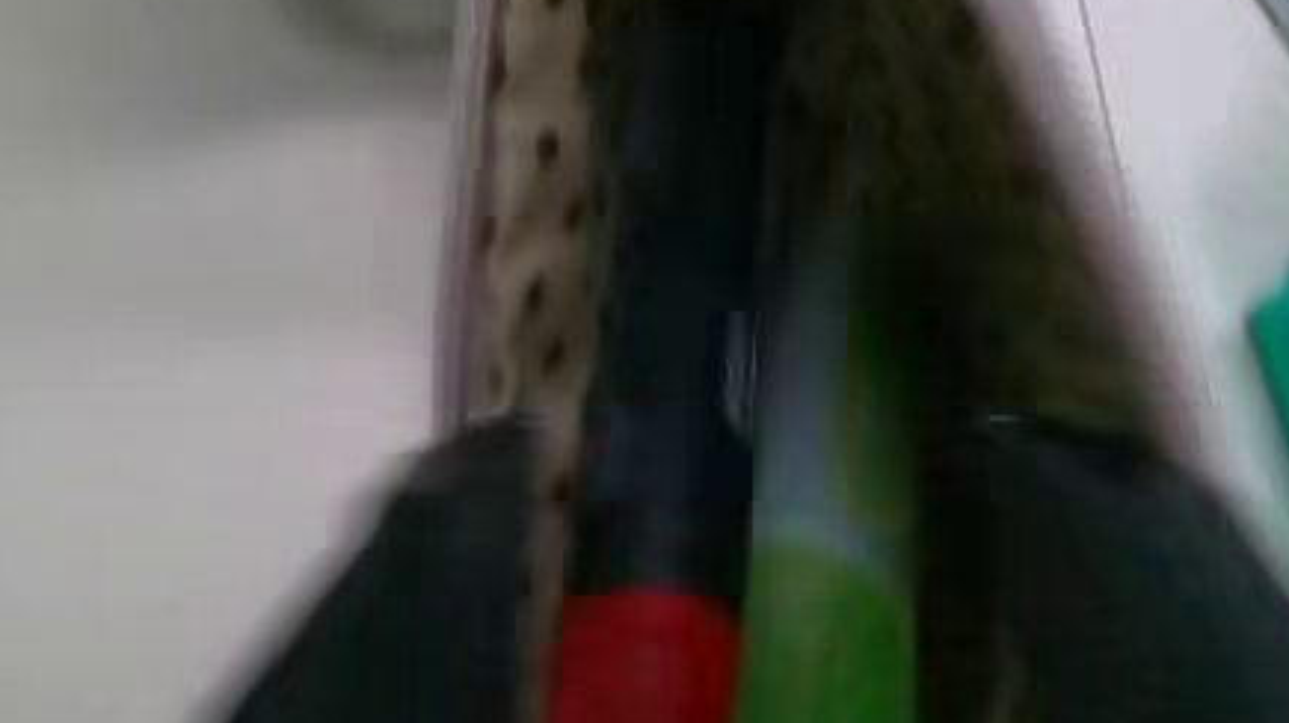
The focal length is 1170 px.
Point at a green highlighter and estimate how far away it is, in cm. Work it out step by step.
Position in the image: (834, 671)
Opposite edges: (752, 561), (914, 575)
Size in pixels = sqrt((914 - 752)^2 + (575 - 561)^2) = 163 px
Actual size: about 1.6 cm
Distance from the camera = focal length * actual size / size in pixels = 1170 * 1.6 / 163 = 11.5 cm
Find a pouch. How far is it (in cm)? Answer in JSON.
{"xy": [525, 37], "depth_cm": 12.8}
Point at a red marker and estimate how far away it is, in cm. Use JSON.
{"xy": [653, 629], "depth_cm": 10.6}
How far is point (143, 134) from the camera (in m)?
0.145
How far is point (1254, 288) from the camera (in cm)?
31.4
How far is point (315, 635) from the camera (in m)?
0.075
